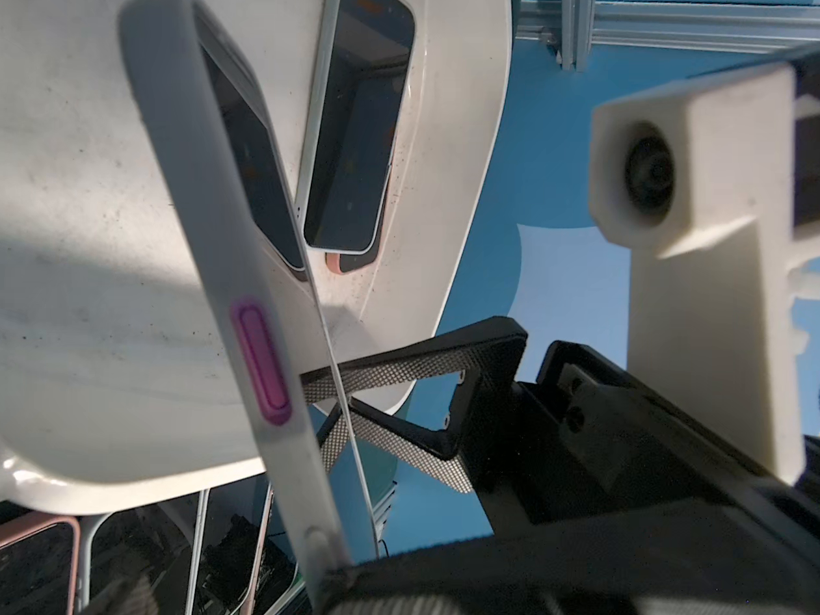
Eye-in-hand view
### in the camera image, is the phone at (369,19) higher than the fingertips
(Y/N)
Y

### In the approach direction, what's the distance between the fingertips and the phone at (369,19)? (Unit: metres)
0.246 m

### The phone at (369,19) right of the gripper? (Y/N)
Y

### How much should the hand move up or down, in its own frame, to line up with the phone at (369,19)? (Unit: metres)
0.127 m up

